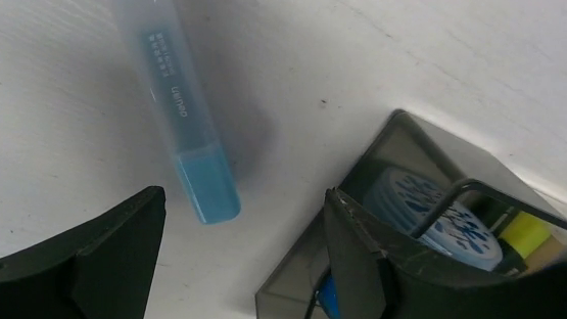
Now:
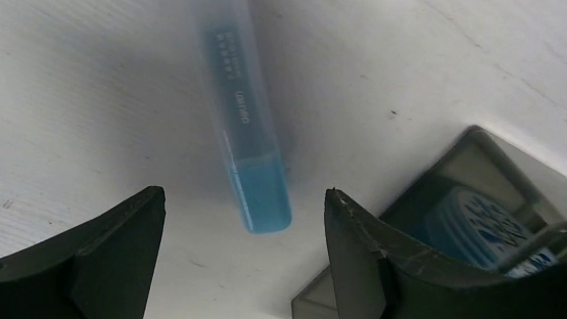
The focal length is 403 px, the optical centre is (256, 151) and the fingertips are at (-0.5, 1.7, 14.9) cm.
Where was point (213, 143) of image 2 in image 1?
[159, 140]
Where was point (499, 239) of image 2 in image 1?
[426, 209]
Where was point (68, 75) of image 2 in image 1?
[19, 84]
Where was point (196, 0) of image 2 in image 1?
[127, 6]
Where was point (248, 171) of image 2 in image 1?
[192, 162]
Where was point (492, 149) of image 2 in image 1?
[417, 132]
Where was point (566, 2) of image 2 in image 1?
out of view
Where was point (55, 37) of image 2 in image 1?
[5, 49]
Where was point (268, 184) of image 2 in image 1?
[213, 174]
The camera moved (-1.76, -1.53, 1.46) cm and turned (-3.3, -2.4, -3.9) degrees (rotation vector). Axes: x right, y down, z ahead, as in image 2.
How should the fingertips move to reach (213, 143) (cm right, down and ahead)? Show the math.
Same point in image 1: (159, 140)
Lens distortion: small
Without the rotation = (159, 140) rotated by (3.3, 2.4, 3.9) degrees = (178, 111)
Shift in x = 178 - 213 = -35 px
Pixels from centre = 178 - 256 = -78 px
Depth = (focal length * move right - pixels from centre * move ahead) / shift = (403 * (-1.76) - (-78) * 1.46) / (-35) = (-709.28 - (-113.88)) / (-35) = -595.4 / (-35) = 17.0 cm
Right of the camera = (x - centre x) * depth / focal length = (213 - 256) * 17.0 / 403 = -1.8 cm
Down from the camera = (y - centre y) * depth / focal length = (143 - 151) * 17.0 / 403 = -0.3 cm
From the fingertips = (right, down, depth) - fingertips = (-1.8, -0.3, 17.0) - (-0.5, 1.7, 14.9) = (-1.3, -2.0, 2.1) cm
Is that point where the fingertips would close? no
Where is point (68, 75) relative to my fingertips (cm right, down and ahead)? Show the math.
Same point in image 1: (19, 84)
Lens distortion: small
Without the rotation = (19, 84) rotated by (3.3, 2.4, 3.9) degrees = (44, 46)
Shift in y = 46 - 75 = -29 px
Pixels from centre = 46 - 151 = -105 px
Depth = (focal length * move down - pixels from centre * move ahead) / shift = (403 * (-1.53) - (-105) * 1.46) / (-29) = (-616.59 - (-153.3)) / (-29) = -463.29 / (-29) = 16.0 cm
Right of the camera = (x - centre x) * depth / focal length = (68 - 256) * 16.0 / 403 = -7.5 cm
Down from the camera = (y - centre y) * depth / focal length = (75 - 151) * 16.0 / 403 = -3.0 cm
From the fingertips = (right, down, depth) - fingertips = (-7.5, -3.0, 16.0) - (-0.5, 1.7, 14.9) = (-7.0, -4.7, 1.1) cm
Is that point where the fingertips would close? no
